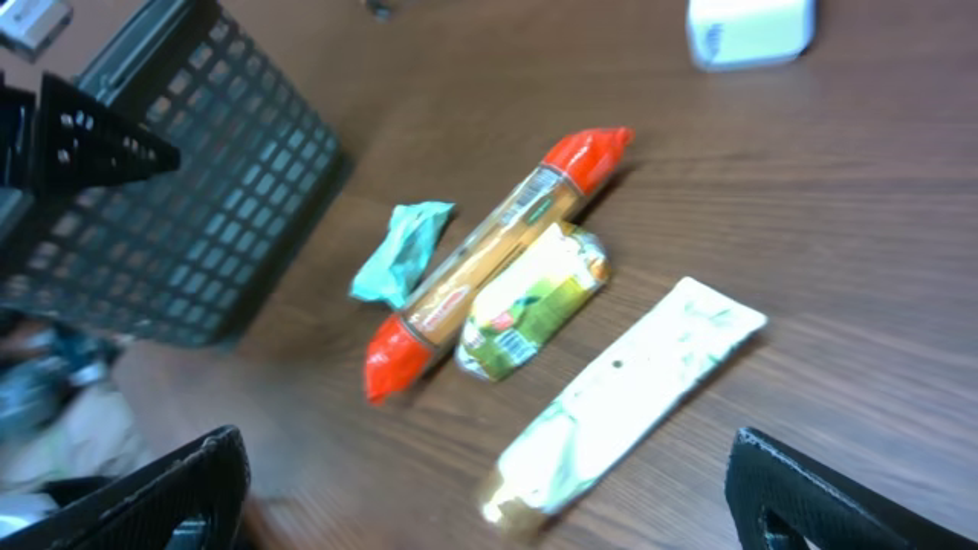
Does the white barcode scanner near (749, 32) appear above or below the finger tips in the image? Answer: The white barcode scanner near (749, 32) appears above the finger tips in the image.
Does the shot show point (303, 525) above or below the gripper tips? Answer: Point (303, 525) appears below the gripper tips in the shot.
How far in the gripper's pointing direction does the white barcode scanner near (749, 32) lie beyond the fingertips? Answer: Looks like 38.0 cm.
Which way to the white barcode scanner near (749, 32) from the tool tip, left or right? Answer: Right, that's it.
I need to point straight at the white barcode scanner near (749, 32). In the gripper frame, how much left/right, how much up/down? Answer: Move 21.6 cm right and 8.3 cm up.
